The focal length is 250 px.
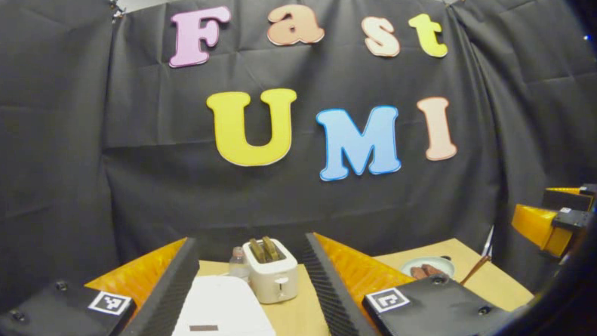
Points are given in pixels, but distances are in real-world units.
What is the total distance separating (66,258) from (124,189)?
0.473 m

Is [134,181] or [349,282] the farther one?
[134,181]

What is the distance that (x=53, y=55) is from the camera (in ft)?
1.486

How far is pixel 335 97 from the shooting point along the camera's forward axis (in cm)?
95.0

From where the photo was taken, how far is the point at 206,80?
2.963ft

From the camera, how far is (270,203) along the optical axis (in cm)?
96.7

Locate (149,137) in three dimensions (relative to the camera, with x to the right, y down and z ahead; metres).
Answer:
(-0.637, -0.136, 0.882)

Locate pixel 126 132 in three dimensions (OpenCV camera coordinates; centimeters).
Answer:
(-76.0, -15.9, 86.3)

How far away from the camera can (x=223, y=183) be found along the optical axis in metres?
0.935

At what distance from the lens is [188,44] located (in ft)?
2.894

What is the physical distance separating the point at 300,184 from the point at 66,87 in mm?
1090

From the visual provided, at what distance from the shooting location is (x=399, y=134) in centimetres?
99.2

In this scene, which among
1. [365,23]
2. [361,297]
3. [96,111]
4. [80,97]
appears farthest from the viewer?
[365,23]

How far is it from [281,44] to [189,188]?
80.7 centimetres

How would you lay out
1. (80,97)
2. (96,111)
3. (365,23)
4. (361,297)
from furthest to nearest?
1. (365,23)
2. (96,111)
3. (80,97)
4. (361,297)

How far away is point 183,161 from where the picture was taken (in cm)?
90.9

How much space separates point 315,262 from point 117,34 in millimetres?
1452

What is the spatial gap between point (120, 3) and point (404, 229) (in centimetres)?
214.1

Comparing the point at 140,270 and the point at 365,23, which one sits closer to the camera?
the point at 140,270

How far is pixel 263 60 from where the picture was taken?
91.7cm

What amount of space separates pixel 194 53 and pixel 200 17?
0.787ft

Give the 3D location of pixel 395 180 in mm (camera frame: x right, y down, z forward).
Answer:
(431, 76, 1014)

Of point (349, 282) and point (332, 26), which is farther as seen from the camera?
point (332, 26)
